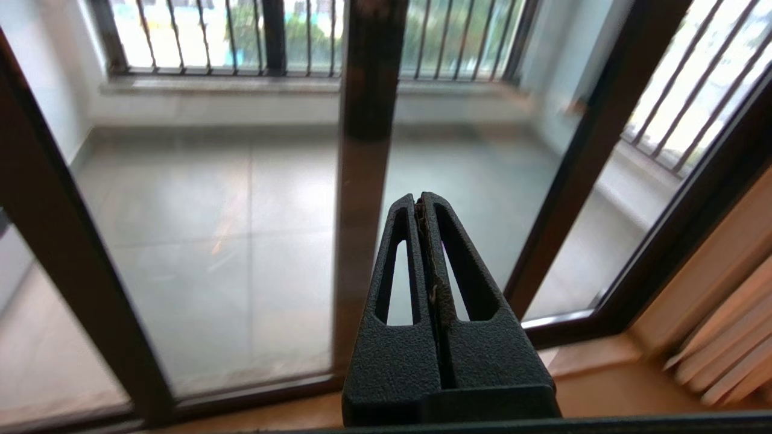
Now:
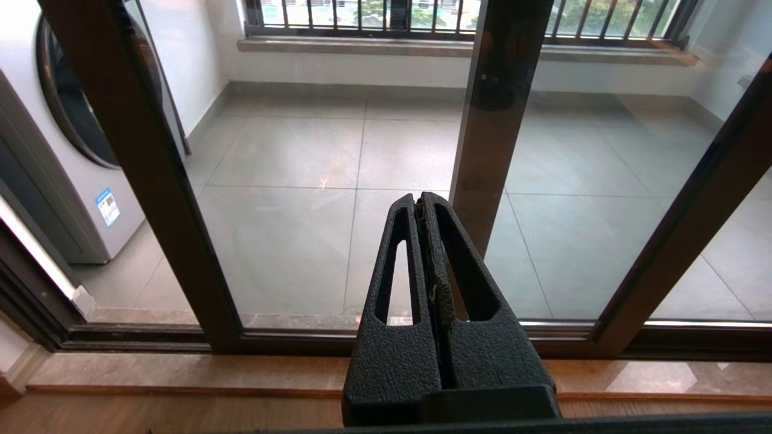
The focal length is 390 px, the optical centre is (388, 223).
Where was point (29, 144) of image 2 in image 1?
out of view
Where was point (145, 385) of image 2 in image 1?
out of view
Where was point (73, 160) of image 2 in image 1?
out of view
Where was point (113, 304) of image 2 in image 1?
out of view
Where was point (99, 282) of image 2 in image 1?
out of view
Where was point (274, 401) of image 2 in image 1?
out of view
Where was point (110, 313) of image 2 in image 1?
out of view
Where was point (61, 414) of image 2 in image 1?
out of view
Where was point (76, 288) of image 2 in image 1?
out of view
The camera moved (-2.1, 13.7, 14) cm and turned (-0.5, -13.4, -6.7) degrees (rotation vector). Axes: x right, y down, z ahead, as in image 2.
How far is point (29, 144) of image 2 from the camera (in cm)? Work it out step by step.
Match in image 1: out of view, so can't triangulate
Depth ≈ 85.0 cm
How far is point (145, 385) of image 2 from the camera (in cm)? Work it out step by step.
Match in image 1: out of view, so can't triangulate
Depth ≈ 88.3 cm
